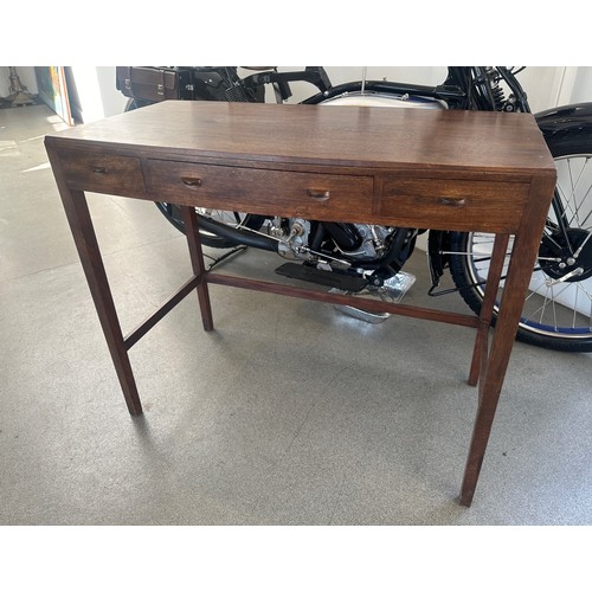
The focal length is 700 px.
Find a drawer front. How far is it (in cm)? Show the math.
Position in the image: (261, 191)
Opposite edges: (147, 179), (370, 200)
Span in pixels = sqrt((370 - 147)**2 + (200 - 179)**2) = 224 px
True span ~ 44.3 cm
Distance = focal length * true span / span in pixels = 700 * 44.3 / 224 = 138.4 cm
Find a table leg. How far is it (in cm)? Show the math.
Position in the image: (499, 361)
Opposite edges: (463, 503), (525, 238)
Span in pixels = sqrt((525 - 463)**2 + (503 - 238)**2) = 272 px
True span ~ 53.8 cm
Distance = focal length * true span / span in pixels = 700 * 53.8 / 272 = 138.5 cm
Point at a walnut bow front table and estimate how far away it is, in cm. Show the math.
Position in the image: (322, 190)
Opposite edges: (52, 165), (542, 225)
Span in pixels = sqrt((542 - 52)**2 + (225 - 165)**2) = 494 px
True span ~ 99.1 cm
Distance = focal length * true span / span in pixels = 700 * 99.1 / 494 = 140.4 cm
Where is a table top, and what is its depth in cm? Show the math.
Position in the image: (327, 136)
Opposite edges: (50, 136), (544, 143)
Span in pixels = sqrt((544 - 50)**2 + (143 - 136)**2) = 494 px
True span ~ 104.1 cm
Distance = focal length * true span / span in pixels = 700 * 104.1 / 494 = 147.5 cm
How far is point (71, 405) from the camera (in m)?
1.940
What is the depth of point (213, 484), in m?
1.676
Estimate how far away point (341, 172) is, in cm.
133.0
